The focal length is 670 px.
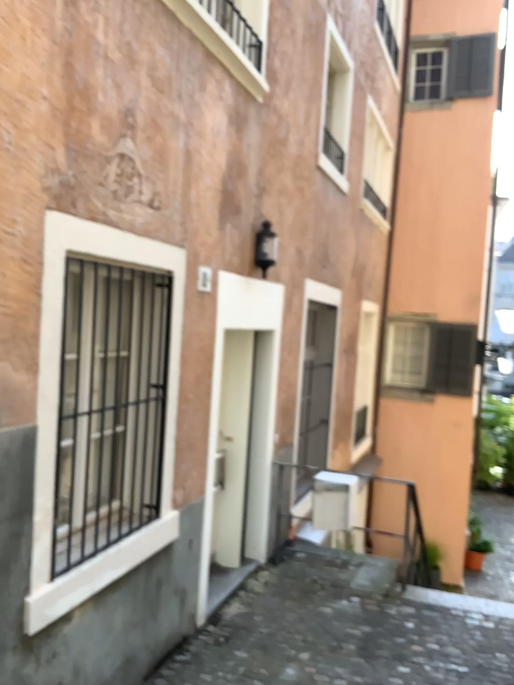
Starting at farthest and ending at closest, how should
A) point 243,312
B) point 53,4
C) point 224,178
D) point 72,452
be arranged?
point 243,312
point 224,178
point 72,452
point 53,4

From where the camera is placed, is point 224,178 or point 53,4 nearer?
point 53,4

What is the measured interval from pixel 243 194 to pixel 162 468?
80.6 inches

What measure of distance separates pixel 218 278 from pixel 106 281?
42.2 inches

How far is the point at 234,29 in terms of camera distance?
4511mm

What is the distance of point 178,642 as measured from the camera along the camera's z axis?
4.26 metres

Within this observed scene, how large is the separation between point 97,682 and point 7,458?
1501 millimetres

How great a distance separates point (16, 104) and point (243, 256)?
2538mm

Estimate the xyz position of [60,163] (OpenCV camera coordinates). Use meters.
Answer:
(-0.81, -0.74, 2.75)

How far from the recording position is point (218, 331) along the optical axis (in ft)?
15.2

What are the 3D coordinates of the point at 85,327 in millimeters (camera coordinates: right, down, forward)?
(-912, -77, 3540)

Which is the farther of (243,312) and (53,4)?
(243,312)

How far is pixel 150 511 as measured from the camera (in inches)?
153

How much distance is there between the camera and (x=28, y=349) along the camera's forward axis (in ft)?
8.73

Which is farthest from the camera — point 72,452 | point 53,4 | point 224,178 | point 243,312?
point 243,312

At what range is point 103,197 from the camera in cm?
309

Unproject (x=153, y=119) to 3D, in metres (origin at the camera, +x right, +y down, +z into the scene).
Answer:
(-0.54, -1.16, 3.49)

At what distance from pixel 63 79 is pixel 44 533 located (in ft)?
6.16

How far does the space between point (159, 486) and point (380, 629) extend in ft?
6.46

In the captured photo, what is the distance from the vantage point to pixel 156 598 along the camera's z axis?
12.8 ft

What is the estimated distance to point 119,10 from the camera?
3110 mm

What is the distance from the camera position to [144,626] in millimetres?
3771
